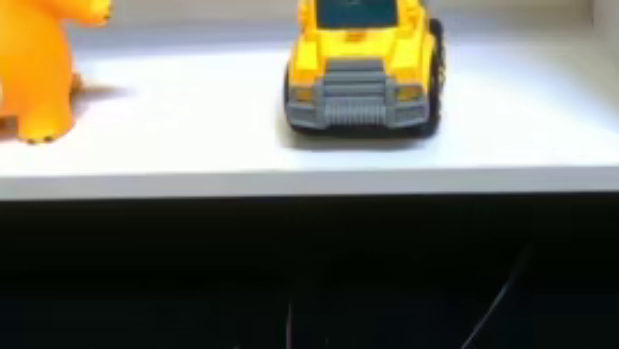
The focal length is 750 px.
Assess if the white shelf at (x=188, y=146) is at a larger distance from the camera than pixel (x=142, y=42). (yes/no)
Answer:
No.
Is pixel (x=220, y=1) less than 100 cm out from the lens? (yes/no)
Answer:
Yes.
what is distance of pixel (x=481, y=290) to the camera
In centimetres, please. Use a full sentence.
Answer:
The estimated depth of pixel (x=481, y=290) from the camera is 36.8 cm.
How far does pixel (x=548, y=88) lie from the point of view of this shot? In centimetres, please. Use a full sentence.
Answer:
From the lens, pixel (x=548, y=88) is about 35.1 cm away.
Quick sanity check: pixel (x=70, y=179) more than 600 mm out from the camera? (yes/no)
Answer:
No.
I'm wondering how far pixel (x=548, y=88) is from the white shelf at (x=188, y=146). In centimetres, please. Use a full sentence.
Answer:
From the white shelf at (x=188, y=146) to pixel (x=548, y=88) it is 16.7 cm.
